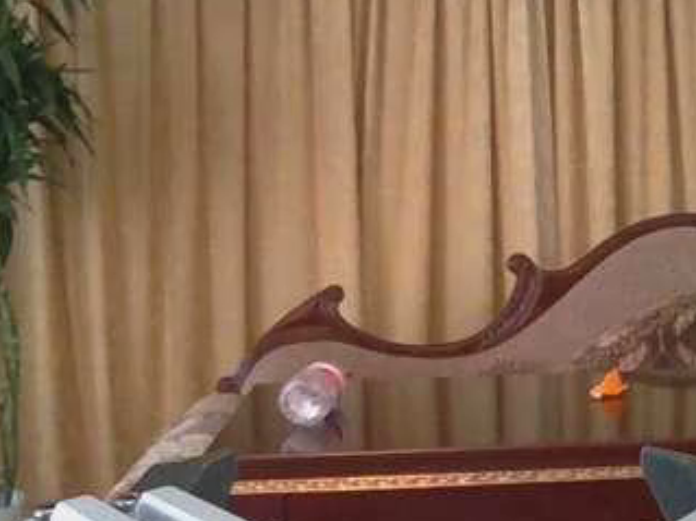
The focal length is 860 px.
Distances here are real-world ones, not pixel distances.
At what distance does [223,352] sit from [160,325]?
0.797ft

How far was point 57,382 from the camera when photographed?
305.3 centimetres

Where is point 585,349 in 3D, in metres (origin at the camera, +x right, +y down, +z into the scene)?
(0.659, 0.248, 2.341)

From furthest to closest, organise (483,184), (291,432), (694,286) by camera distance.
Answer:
(483,184) → (694,286) → (291,432)

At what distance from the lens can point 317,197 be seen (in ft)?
10.113

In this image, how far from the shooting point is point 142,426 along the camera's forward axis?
3070 millimetres

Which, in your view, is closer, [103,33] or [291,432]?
[291,432]

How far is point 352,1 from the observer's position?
10.073 feet

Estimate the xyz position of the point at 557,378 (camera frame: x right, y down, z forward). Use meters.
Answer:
(0.321, 0.180, 1.296)

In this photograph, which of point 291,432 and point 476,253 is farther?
point 476,253

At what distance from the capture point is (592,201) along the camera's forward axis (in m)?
3.086

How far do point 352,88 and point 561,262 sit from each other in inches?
38.62

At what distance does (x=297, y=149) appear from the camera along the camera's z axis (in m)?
3.081

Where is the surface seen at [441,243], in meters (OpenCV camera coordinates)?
(0.341, -0.062, 3.090)

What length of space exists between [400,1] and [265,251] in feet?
3.346

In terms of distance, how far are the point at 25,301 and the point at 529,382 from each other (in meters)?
2.237

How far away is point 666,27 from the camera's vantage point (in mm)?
3103

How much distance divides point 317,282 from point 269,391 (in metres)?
1.796

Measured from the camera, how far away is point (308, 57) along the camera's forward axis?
3.069m

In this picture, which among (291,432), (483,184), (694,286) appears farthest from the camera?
(483,184)

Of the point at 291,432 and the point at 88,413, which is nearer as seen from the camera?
the point at 291,432

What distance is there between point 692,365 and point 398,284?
1.145 meters

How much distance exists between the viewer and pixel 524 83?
3.026m
